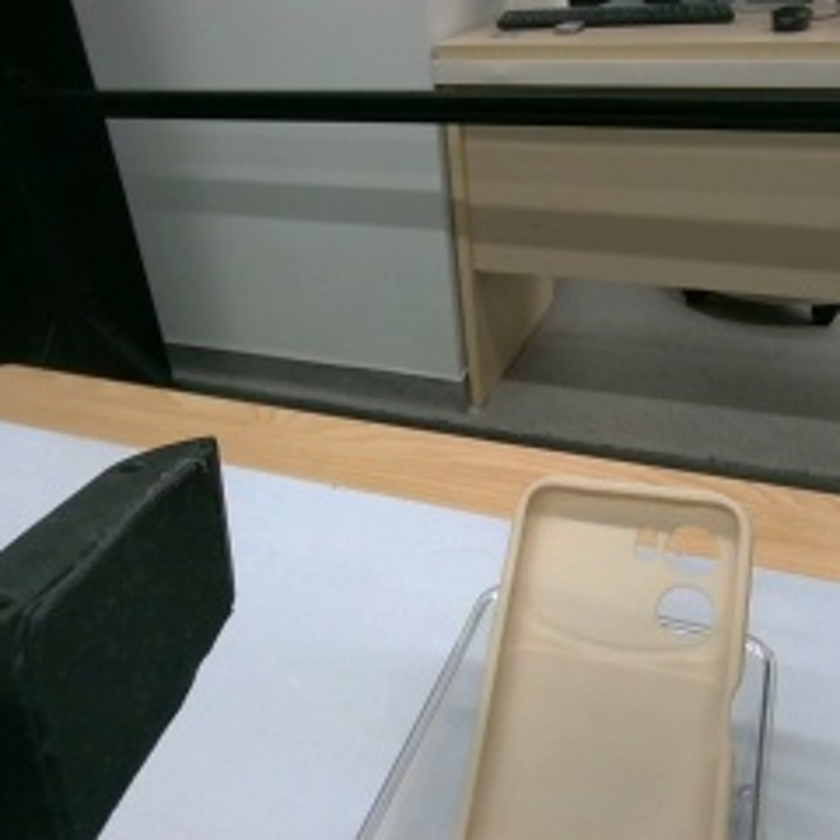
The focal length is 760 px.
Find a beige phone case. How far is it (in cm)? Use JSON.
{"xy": [621, 628], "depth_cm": 25.3}
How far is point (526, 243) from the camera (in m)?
1.48
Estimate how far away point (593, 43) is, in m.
1.24
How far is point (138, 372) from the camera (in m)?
1.57
